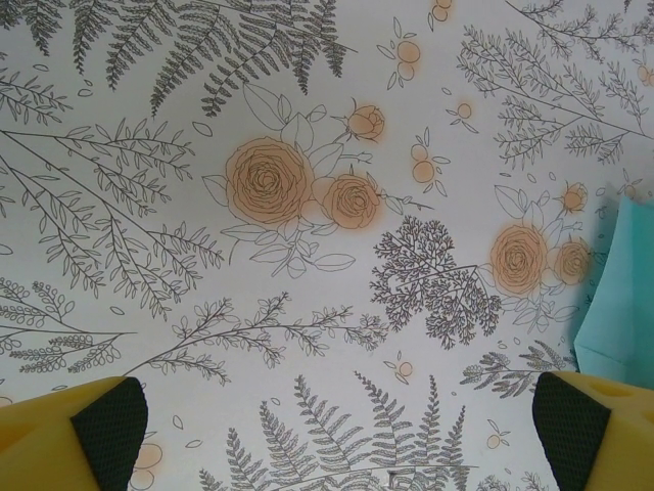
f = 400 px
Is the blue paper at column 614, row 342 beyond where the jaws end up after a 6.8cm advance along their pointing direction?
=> Yes.
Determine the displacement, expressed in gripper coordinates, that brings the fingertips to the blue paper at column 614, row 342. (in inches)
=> It's 7.0in to the right, 3.6in down and 5.1in forward.
